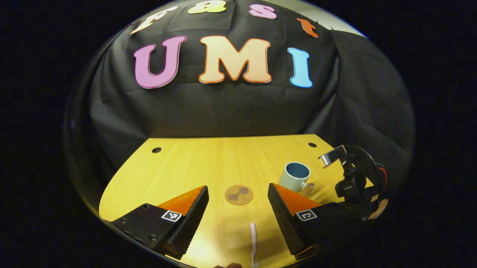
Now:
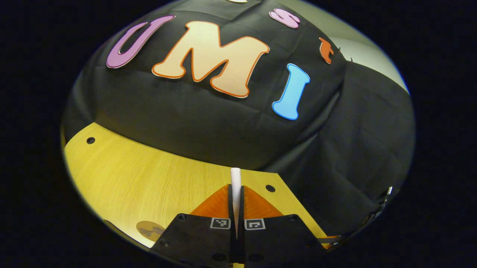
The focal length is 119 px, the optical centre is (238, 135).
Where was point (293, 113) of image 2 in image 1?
[308, 82]
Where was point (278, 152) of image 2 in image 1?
[308, 117]
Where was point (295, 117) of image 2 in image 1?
[310, 84]
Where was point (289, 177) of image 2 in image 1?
[326, 140]
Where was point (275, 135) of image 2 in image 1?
[299, 102]
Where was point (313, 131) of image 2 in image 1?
[330, 92]
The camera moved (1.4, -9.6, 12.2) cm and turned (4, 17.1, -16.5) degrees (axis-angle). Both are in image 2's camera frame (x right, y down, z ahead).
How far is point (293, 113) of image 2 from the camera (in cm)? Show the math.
In image 1: (308, 82)
Lens distortion: too large to triangulate
Depth ≈ 55.9 cm
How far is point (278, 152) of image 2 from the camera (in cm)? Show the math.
In image 1: (308, 117)
Lens distortion: too large to triangulate
Depth ≈ 68.3 cm
